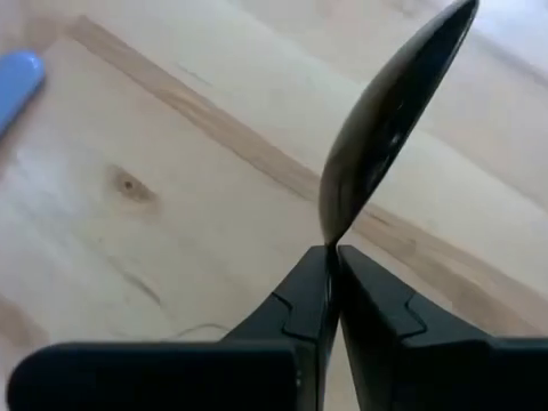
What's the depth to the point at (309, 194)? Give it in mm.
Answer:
about 152 millimetres
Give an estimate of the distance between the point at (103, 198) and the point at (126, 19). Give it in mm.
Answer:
about 81 millimetres
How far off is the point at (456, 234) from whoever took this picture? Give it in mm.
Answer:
about 147 millimetres
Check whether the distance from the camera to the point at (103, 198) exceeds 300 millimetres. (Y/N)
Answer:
N
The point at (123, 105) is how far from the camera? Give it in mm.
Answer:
about 162 millimetres
